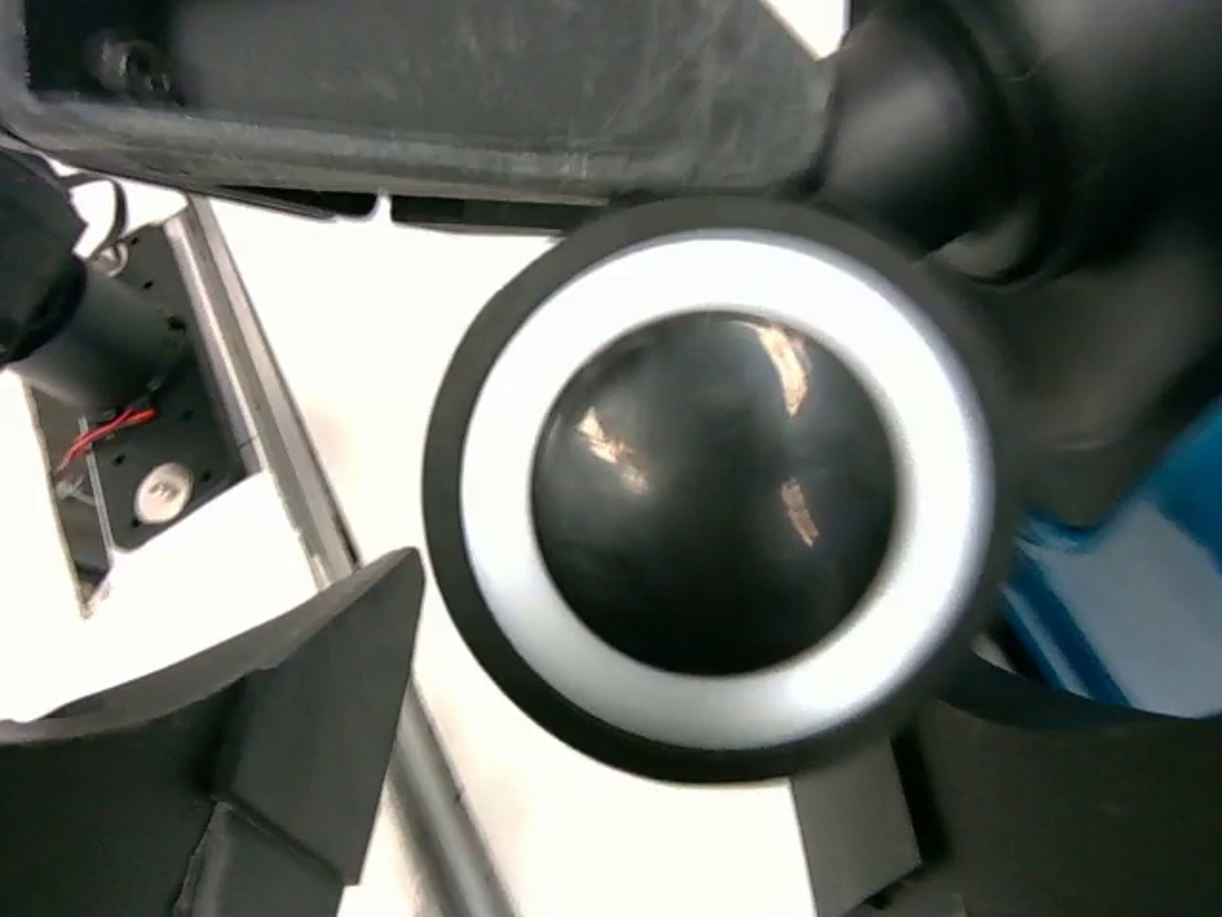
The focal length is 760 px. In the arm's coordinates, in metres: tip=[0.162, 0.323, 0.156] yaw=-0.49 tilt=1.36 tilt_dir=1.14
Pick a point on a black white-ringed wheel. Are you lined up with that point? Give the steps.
Black white-ringed wheel: at (718, 490)
Spot straight below the gripper: (699, 688)
Offset right in the image ≈ 0.035 m
Offset up in the image ≈ -0.022 m (as if seen from straight overhead; perspective puts the point's pixel above the landing spot)
Image right, in the arm's axes = (cos(yaw), sin(yaw)) = (cos(-0.49), sin(-0.49)) = (0.882, -0.471)
Image up, in the arm's axes = (-sin(yaw), cos(yaw)) = (0.471, 0.882)
Move = offset right × image right + offset up × image up = 0.035 × (0.882, -0.471) + (-0.022) × (0.471, 0.882) = (0.021, -0.036) m
Target = tip + move = (0.162, 0.323) + (0.021, -0.036) = (0.183, 0.287) m
Length of the move = √(0.021² + (-0.036)²) = 0.042 m
Lined up (within 0.02 m)? 0.042 ≥ 0.02, so no
